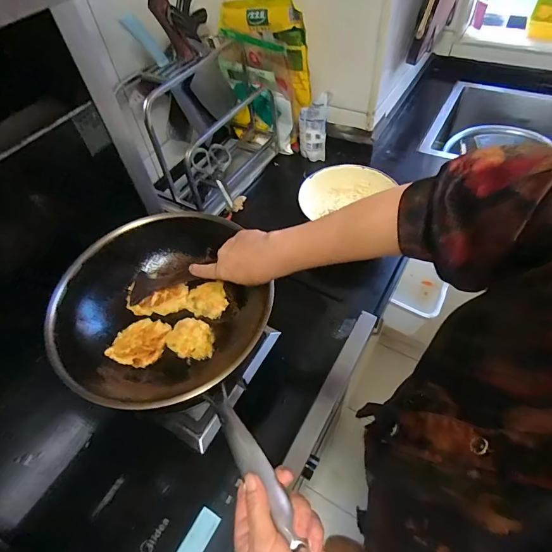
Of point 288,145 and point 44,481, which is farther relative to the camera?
point 288,145

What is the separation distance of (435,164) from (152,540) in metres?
0.945

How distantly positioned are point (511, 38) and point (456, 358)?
122.7 cm

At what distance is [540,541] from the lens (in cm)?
19.3

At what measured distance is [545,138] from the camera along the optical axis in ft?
3.579

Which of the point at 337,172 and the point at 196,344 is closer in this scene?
the point at 196,344

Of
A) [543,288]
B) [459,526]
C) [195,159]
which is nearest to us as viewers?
[459,526]

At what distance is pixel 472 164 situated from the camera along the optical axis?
13.22 inches

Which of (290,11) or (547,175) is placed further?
(290,11)

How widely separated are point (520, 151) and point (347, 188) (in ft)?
1.540

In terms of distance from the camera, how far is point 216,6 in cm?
81.8

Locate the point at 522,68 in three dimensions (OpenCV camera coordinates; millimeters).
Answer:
(752, -632, 1087)

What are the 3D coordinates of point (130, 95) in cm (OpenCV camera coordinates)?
(-29.2, -36.3, 71.6)

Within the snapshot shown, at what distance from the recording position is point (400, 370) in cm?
137.6

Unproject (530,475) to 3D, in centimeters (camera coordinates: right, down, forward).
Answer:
(14.8, 11.6, 20.8)

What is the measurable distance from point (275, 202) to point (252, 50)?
14.14 inches

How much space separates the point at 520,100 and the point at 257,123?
79.2 cm

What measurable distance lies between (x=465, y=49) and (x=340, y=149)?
0.592 metres

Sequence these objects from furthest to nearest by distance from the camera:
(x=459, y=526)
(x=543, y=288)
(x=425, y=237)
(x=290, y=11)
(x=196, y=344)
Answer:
(x=290, y=11) → (x=196, y=344) → (x=425, y=237) → (x=543, y=288) → (x=459, y=526)

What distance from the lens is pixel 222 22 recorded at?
31.98 inches

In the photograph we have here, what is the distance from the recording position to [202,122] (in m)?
0.783

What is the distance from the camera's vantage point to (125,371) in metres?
0.545

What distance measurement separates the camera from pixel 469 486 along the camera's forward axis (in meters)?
0.238
